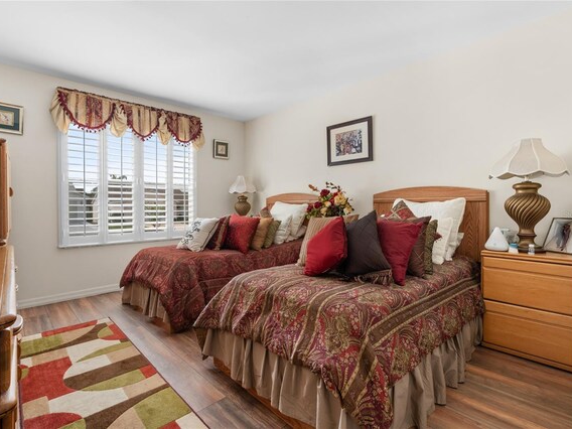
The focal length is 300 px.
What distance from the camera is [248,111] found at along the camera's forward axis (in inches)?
183

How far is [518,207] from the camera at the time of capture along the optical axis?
2295mm

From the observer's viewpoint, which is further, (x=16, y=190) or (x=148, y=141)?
(x=148, y=141)

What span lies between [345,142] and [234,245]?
1.86 metres

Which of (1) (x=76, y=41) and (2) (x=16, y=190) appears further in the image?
(2) (x=16, y=190)

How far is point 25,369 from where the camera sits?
200 centimetres

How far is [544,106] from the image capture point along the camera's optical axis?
2.45 metres

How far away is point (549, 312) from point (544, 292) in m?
0.13

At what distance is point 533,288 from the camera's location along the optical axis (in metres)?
2.14

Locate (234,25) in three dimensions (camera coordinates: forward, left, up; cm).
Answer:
(245, 42, 153)

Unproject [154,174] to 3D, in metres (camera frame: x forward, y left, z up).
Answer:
(4.14, 1.82, 0.55)

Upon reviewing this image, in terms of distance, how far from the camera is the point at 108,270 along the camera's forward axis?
3794 mm

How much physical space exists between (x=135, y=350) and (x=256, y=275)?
3.98 feet

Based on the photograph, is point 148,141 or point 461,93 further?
point 148,141

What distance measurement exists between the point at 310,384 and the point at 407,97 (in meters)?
2.96

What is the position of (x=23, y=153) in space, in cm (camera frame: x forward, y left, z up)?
(319, 283, 66)

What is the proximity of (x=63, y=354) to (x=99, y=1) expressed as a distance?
8.45 ft

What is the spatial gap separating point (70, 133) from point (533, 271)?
462cm

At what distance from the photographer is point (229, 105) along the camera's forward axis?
4.35 meters

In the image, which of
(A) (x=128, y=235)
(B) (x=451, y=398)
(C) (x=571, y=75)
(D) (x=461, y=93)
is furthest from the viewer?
(A) (x=128, y=235)

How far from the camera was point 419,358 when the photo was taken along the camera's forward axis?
1.56m

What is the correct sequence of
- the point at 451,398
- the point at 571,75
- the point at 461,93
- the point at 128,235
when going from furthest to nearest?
the point at 128,235
the point at 461,93
the point at 571,75
the point at 451,398

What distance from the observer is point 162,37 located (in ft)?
8.48
